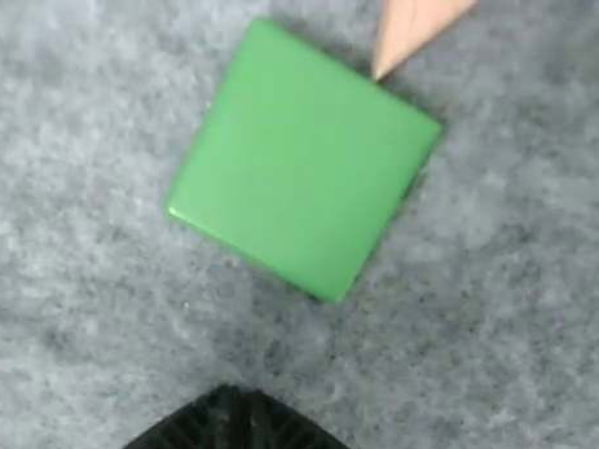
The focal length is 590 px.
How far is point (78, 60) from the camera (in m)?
0.099
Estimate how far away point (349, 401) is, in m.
0.117
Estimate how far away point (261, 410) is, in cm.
10.8
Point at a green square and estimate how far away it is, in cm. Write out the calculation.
Location: (305, 155)
Edges: (244, 256), (350, 70)
Span in the image = sqrt((350 - 244)^2 + (256 - 70)^2) = 214 px
Real span: about 3.4 cm
Depth = focal length * real span / span in the image = 590 * 3.4 / 214 = 9.4 cm
